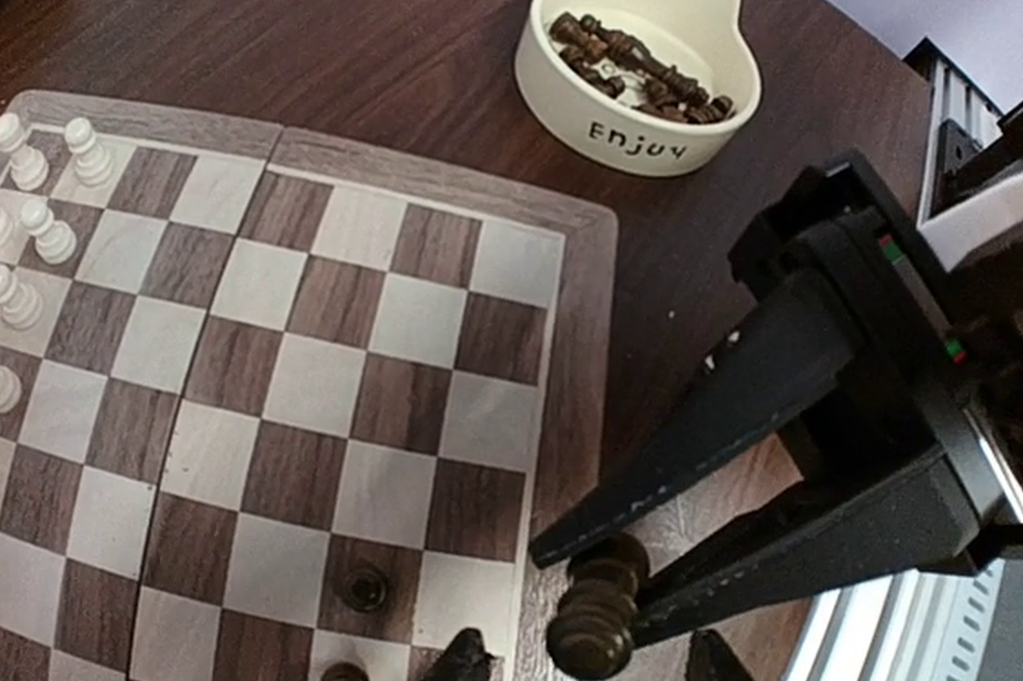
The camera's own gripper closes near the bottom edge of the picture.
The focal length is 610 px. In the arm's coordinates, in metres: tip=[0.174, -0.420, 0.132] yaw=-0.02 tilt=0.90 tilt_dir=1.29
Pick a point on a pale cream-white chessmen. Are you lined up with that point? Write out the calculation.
Pale cream-white chessmen: pixel (55, 242)
Spot straight below the gripper: (590, 658)
Error right in the image ~ -0.174 m
Error up in the image ~ 0.106 m
Image right, in the arm's axes = (cos(yaw), sin(yaw)) = (cos(-0.02), sin(-0.02)) = (1.000, -0.020)
Image up, in the arm's axes = (-sin(yaw), cos(yaw)) = (0.020, 1.000)
Move = error right * image right + error up * image up = -0.174 * (1.000, -0.020) + 0.106 * (0.020, 1.000) = (-0.172, 0.109) m
Goal = tip + move = (0.174, -0.420) + (-0.172, 0.109) = (0.002, -0.311) m
Distance to move = sqrt((-0.172)**2 + 0.109**2) = 0.204 m
Lined up (within 0.02 m)? 0.204 >= 0.02, so no
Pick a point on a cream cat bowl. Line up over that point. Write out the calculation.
Cream cat bowl: pixel (689, 24)
Spot straight below the gripper: (590, 658)
Error right in the image ~ 0.086 m
Error up in the image ~ 0.311 m
Image right, in the arm's axes = (cos(yaw), sin(yaw)) = (cos(-0.02), sin(-0.02)) = (1.000, -0.020)
Image up, in the arm's axes = (-sin(yaw), cos(yaw)) = (0.020, 1.000)
Move = error right * image right + error up * image up = 0.086 * (1.000, -0.020) + 0.311 * (0.020, 1.000) = (0.092, 0.309) m
Goal = tip + move = (0.174, -0.420) + (0.092, 0.309) = (0.266, -0.111) m
Distance to move = sqrt(0.092**2 + 0.309**2) = 0.322 m
Lined up before the move (within 0.02 m)? 0.322 >= 0.02, so no
